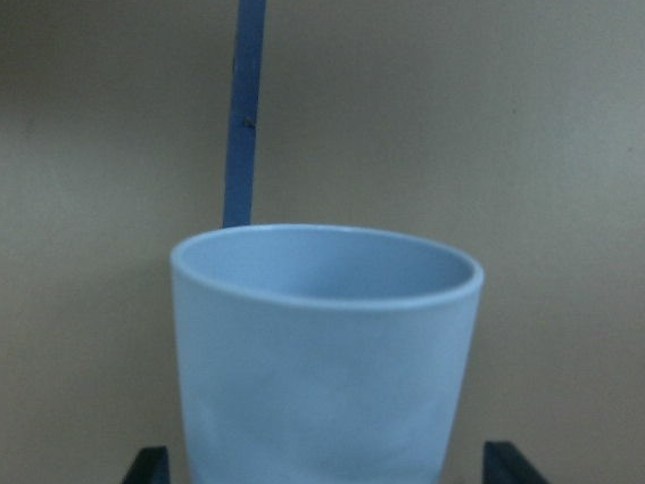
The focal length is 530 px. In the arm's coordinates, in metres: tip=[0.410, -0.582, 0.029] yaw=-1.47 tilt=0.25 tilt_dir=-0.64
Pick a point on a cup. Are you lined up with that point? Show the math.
Cup: at (324, 335)
Going straight down, the gripper lands at: (322, 459)
Offset right in the image ≈ -0.007 m
Offset up in the image ≈ 0.039 m
Image right, in the arm's axes = (cos(yaw), sin(yaw)) = (cos(-1.47), sin(-1.47)) = (0.101, -0.995)
Image up, in the arm's axes = (-sin(yaw), cos(yaw)) = (0.995, 0.101)
Move = offset right × image right + offset up × image up = -0.007 × (0.101, -0.995) + 0.039 × (0.995, 0.101) = (0.038, 0.011) m
Goal = tip + move = (0.410, -0.582) + (0.038, 0.011) = (0.448, -0.571) m
Length of the move = √(0.038² + 0.011²) = 0.040 m
Lined up (within 0.02 m)? 0.040 ≥ 0.02, so no
